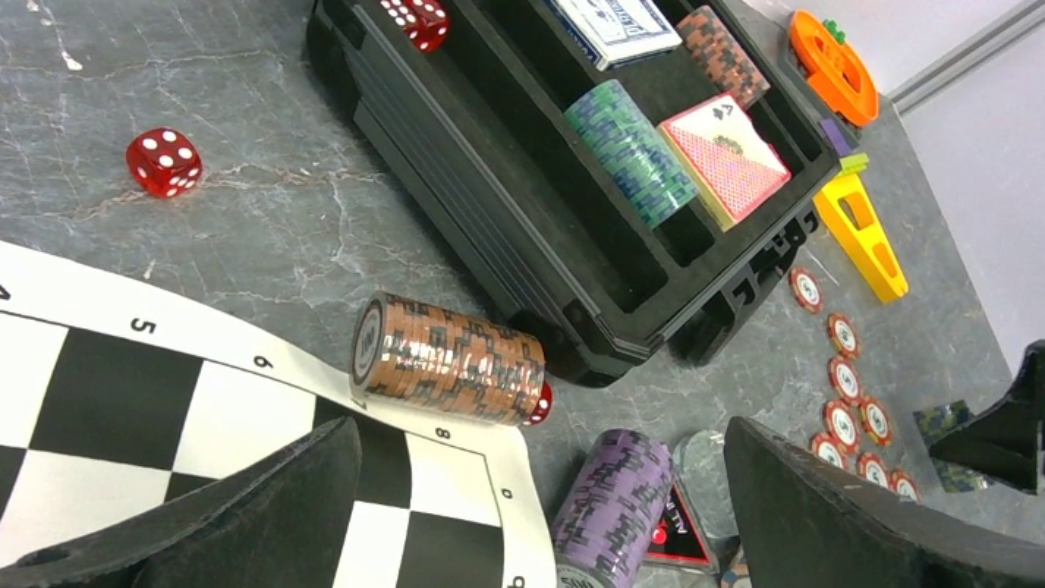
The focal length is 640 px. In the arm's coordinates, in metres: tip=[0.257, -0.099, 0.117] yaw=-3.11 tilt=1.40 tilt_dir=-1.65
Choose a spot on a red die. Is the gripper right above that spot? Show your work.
Red die: pixel (163, 162)
Going straight down, the gripper lands at: (391, 513)
Gap right in the picture: about -0.097 m
Gap up in the picture: about 0.107 m
Picture right, in the arm's axes = (cos(yaw), sin(yaw)) = (cos(-3.11), sin(-3.11)) = (-1.000, -0.032)
Picture up, in the arm's axes = (-sin(yaw), cos(yaw)) = (0.032, -1.000)
Move = gap right * picture right + gap up * picture up = -0.097 * (-1.000, -0.032) + 0.107 * (0.032, -1.000) = (0.100, -0.104) m
Target = tip + move = (0.257, -0.099) + (0.100, -0.104) = (0.357, -0.203) m
Length of the move = sqrt(0.100^2 + (-0.104)^2) = 0.144 m
Lined up (within 0.02 m)? 0.144 >= 0.02, so no
